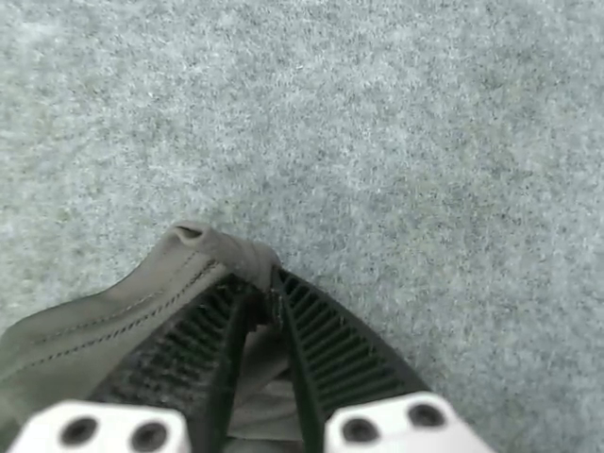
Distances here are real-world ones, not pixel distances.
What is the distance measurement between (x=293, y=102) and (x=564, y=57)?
4.29 inches

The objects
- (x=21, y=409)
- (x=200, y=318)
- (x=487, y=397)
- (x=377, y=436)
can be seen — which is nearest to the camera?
(x=377, y=436)

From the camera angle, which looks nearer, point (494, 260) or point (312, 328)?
point (312, 328)

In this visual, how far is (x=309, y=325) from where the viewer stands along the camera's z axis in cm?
11.0

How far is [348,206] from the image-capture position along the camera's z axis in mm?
162

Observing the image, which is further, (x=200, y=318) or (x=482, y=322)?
(x=482, y=322)

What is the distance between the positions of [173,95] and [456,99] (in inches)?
4.26

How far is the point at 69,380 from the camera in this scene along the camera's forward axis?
0.445 ft

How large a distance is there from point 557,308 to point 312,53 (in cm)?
13.5

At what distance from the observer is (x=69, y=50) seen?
0.162 m

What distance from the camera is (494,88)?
167 mm

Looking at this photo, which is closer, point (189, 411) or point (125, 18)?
point (189, 411)

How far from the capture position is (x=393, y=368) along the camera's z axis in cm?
9.2

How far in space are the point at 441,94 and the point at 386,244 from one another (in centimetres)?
6.2

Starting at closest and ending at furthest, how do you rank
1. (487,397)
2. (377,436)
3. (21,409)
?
(377,436)
(21,409)
(487,397)

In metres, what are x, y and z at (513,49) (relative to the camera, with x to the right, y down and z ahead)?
(0.085, -0.067, 0.168)

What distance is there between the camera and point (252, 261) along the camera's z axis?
0.432ft

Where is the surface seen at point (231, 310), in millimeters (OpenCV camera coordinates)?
(-17, 24, 115)

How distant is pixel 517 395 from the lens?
16.0 centimetres

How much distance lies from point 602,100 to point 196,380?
0.598 feet

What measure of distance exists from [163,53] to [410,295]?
0.130 m

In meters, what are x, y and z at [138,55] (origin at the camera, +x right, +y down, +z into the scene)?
(-0.060, -0.062, 0.162)

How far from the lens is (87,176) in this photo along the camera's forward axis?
157mm
